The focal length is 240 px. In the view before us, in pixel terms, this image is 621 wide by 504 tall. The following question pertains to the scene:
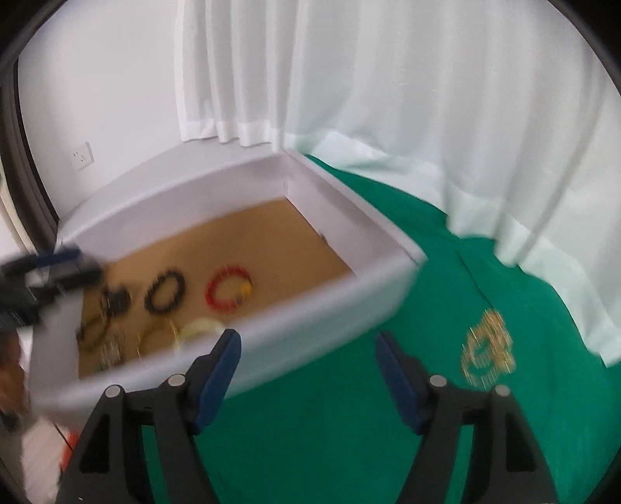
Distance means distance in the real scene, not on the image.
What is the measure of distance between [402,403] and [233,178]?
389mm

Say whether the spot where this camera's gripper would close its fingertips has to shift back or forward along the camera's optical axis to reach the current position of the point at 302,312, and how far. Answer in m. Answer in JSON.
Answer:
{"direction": "forward", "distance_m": 0.044}

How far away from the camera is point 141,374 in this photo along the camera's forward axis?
13.1cm

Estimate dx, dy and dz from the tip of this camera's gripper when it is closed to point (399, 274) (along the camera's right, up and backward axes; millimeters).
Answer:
(83, 29, -77)

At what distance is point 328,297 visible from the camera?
0.181 meters

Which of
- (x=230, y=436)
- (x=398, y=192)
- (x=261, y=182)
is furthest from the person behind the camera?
(x=398, y=192)

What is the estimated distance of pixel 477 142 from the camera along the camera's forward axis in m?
0.289

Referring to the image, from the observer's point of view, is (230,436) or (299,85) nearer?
(230,436)

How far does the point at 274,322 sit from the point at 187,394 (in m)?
0.105

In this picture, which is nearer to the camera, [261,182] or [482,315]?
[482,315]

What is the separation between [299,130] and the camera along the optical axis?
0.497m

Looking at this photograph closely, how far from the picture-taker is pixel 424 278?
31.2cm

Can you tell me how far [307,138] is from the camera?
51.6cm

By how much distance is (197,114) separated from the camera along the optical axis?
69.3 cm

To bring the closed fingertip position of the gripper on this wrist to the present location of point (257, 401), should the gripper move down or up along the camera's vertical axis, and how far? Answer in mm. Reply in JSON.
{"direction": "down", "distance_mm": 96}

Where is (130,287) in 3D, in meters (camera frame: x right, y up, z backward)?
(-0.257, -0.030, -0.276)

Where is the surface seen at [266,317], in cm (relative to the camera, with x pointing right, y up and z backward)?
(-3.0, -3.7, -16.9)

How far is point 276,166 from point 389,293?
0.959 feet

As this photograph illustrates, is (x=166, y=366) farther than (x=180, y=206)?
No

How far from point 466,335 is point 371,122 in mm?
444

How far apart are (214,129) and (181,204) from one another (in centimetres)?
57.5

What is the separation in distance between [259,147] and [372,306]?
0.611 meters

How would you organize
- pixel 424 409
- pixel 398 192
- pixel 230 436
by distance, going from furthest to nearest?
pixel 398 192 → pixel 230 436 → pixel 424 409

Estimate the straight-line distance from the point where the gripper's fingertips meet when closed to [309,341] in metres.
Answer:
0.092

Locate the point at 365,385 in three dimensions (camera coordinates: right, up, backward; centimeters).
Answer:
(5.9, -12.3, -21.8)

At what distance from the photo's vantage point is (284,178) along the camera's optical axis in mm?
410

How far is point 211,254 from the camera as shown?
12.64 inches
